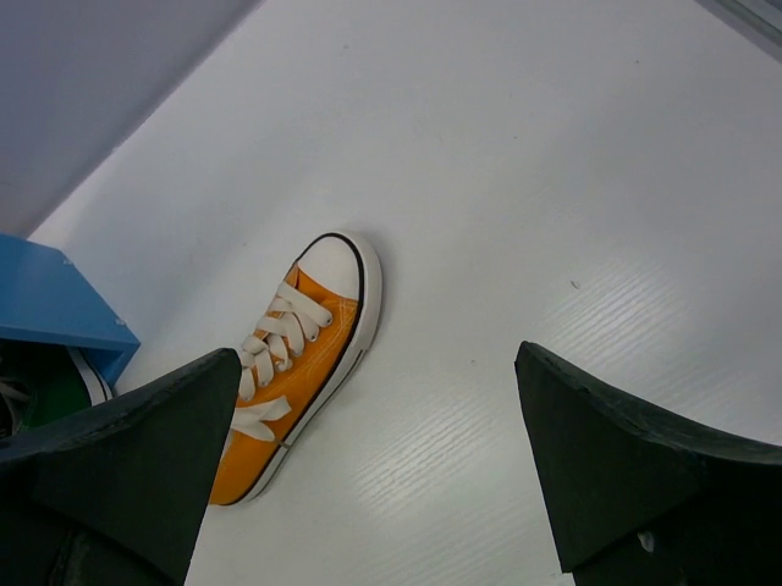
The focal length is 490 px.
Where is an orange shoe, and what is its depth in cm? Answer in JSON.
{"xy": [306, 347], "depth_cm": 36.5}
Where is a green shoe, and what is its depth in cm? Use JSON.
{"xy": [66, 387], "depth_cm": 45.1}
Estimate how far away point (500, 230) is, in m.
0.367
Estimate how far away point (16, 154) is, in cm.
53.9
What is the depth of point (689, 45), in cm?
34.0
